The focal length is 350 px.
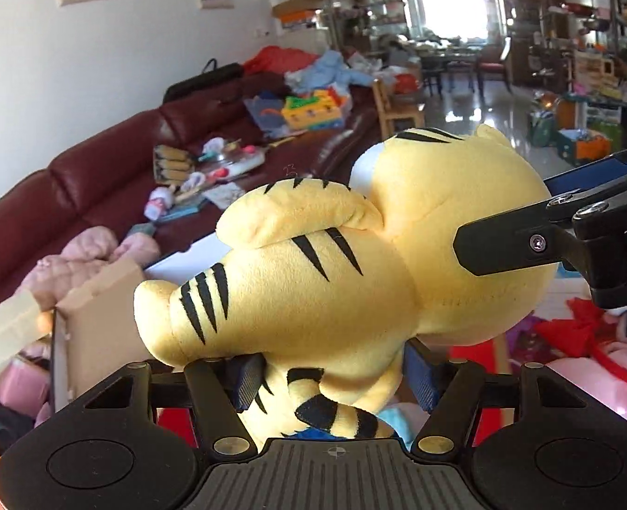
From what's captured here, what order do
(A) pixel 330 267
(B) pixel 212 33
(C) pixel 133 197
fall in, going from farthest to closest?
(B) pixel 212 33
(C) pixel 133 197
(A) pixel 330 267

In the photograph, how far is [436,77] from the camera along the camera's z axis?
422.7cm

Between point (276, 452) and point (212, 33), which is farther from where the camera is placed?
point (212, 33)

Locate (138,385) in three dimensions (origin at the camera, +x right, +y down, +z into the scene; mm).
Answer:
(-46, 34, 78)

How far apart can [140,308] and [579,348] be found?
427 millimetres

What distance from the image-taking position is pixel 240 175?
1.51 meters

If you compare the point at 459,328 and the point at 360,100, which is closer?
the point at 459,328

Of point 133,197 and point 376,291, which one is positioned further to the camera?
point 133,197

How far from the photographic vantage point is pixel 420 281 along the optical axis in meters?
0.13

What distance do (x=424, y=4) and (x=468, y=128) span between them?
3.22m

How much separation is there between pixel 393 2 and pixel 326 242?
620.2 centimetres

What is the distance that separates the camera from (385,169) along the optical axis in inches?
5.32

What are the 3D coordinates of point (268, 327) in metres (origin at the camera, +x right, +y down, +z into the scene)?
(-0.015, 0.024, 0.113)

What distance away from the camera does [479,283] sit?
123mm

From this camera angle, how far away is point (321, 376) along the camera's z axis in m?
0.12

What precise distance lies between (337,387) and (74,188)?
1444mm

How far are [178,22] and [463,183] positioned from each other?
2393 millimetres

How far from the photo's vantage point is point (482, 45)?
3980mm

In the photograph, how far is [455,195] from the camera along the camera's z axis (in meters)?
0.12

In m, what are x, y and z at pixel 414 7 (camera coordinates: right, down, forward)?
(1.580, -4.070, 4.438)

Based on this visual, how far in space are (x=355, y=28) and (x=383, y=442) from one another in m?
5.35

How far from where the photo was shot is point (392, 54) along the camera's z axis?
3.82 meters

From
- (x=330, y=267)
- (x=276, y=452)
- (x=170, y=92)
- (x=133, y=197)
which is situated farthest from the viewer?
(x=170, y=92)
